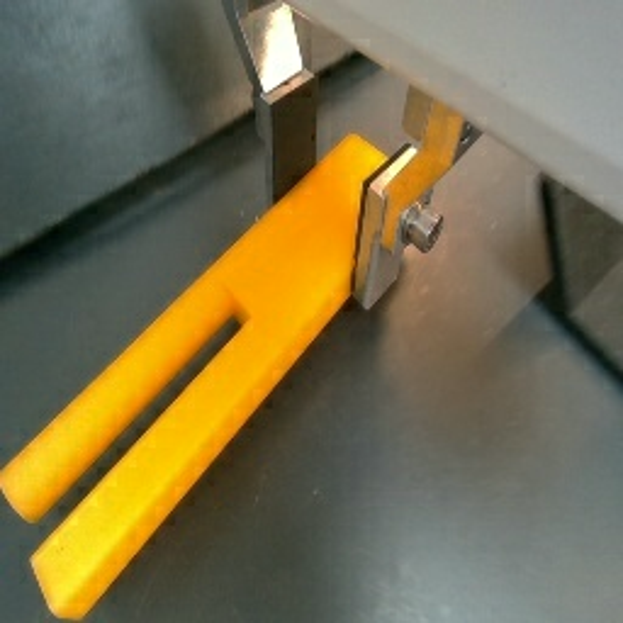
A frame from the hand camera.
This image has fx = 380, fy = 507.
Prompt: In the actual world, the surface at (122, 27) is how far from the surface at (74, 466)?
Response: Measured in 3D, the distance from the surface at (122, 27) to the surface at (74, 466) is 14.2 centimetres.

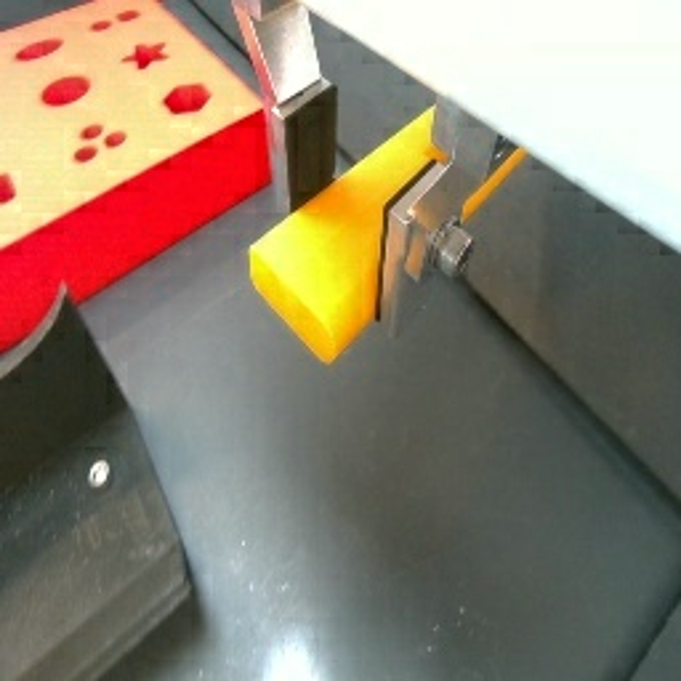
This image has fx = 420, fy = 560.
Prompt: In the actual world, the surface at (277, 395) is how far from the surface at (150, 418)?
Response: Measured in 3D, the distance from the surface at (277, 395) to the surface at (150, 418) is 7.2 centimetres.

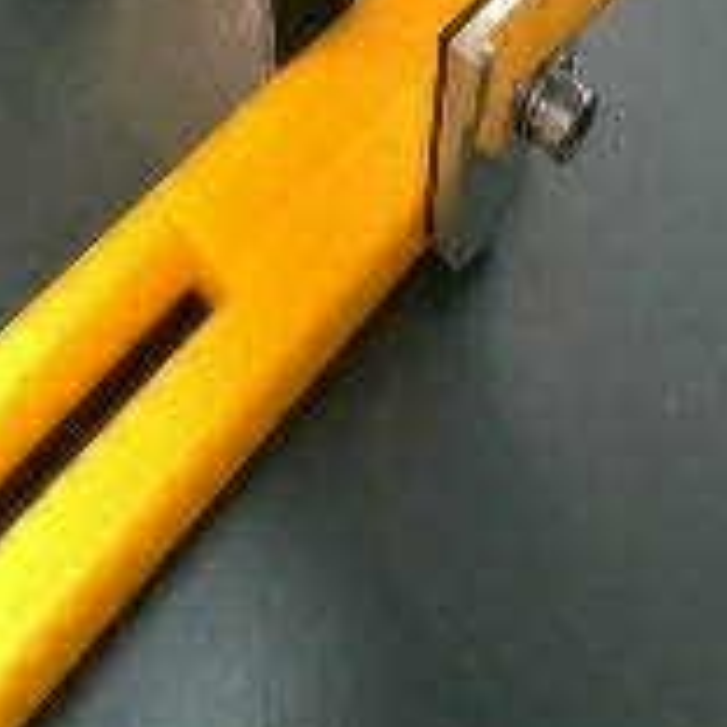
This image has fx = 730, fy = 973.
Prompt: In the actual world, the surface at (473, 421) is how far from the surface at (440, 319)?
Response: Measured in 3D, the distance from the surface at (473, 421) to the surface at (440, 319) is 1.7 centimetres.

